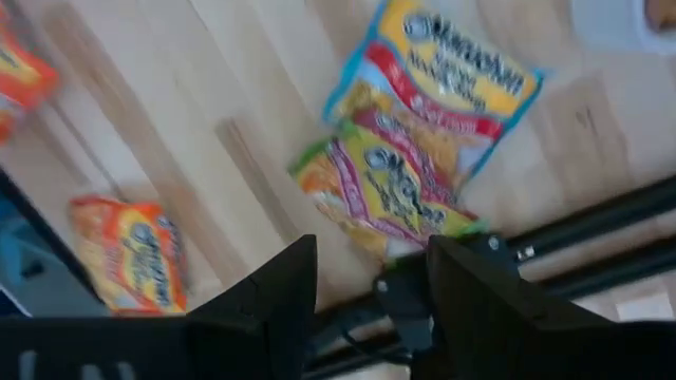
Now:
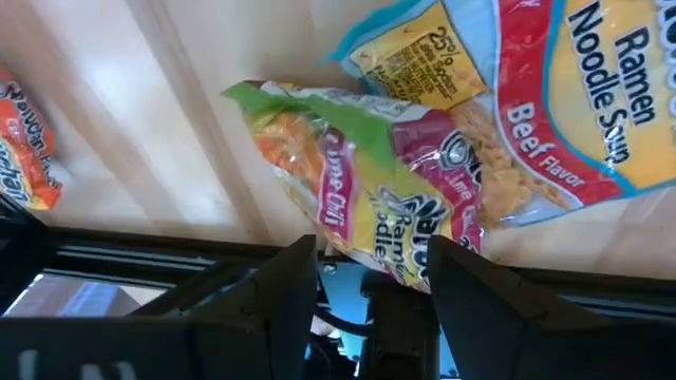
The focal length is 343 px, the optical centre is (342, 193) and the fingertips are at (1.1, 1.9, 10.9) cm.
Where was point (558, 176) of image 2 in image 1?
[461, 128]
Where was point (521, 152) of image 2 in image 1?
[432, 122]
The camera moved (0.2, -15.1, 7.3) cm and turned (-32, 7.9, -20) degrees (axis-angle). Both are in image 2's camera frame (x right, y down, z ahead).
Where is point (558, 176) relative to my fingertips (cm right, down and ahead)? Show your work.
Same point in image 1: (461, 128)
Lens distortion: small
Without the rotation = (461, 128) rotated by (32, -7.9, 20) degrees = (491, -53)
Parallax in y = -53 - 176 = -229 px
Pixels from centre = -53 - 193 = -246 px
Depth = (focal length × move down - pixels from centre × move ahead) / parallax = (343 × (-15.1) - (-246) × 7.3) / (-229) = (-5179.3 - (-1795.8)) / (-229) = -3383.5 / (-229) = 14.8 cm
Right of the camera = (x - centre x) × depth / focal length = (558 - 342) × 14.8 / 343 = 9.3 cm
Down from the camera = (y - centre y) × depth / focal length = (176 - 193) × 14.8 / 343 = -0.7 cm
From the fingertips = (right, down, depth) - fingertips = (9.3, -0.7, 14.8) - (1.1, 1.9, 10.9) = (8.2, -2.6, 3.9) cm
Would the fingertips close on that exact spot? no
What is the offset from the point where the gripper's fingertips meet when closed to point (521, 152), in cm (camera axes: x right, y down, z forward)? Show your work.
Same point in image 1: (432, 122)
Lens distortion: small
Without the rotation = (432, 122) rotated by (32, -7.9, 20) degrees = (465, -78)
Parallax in y = -78 - 152 = -230 px
Pixels from centre = -78 - 193 = -271 px
Depth = (focal length × move down - pixels from centre × move ahead) / parallax = (343 × (-15.1) - (-271) × 7.3) / (-230) = (-5179.3 - (-1978.3)) / (-230) = -3201 / (-230) = 13.9 cm
Right of the camera = (x - centre x) × depth / focal length = (521 - 342) × 13.9 / 343 = 7.3 cm
Down from the camera = (y - centre y) × depth / focal length = (152 - 193) × 13.9 / 343 = -1.7 cm
From the fingertips = (right, down, depth) - fingertips = (7.3, -1.7, 13.9) - (1.1, 1.9, 10.9) = (6.2, -3.6, 3.0) cm
Would the fingertips close on that exact spot? no
